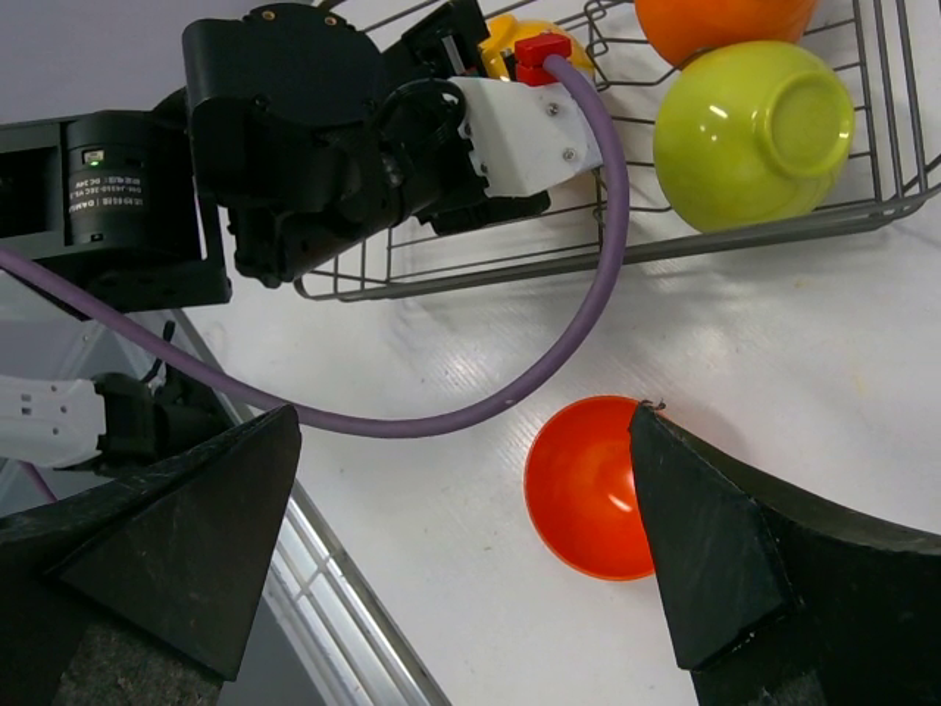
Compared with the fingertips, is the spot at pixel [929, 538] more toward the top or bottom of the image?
The spot at pixel [929, 538] is closer to the bottom edge than the fingertips.
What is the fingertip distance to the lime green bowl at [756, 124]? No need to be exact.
About 235 mm from the lime green bowl at [756, 124].
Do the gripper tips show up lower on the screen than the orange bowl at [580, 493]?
No.
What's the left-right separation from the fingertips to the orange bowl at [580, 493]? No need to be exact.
It's 72 mm right.
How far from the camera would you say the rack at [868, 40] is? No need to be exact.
The rack sits about 365 mm away.
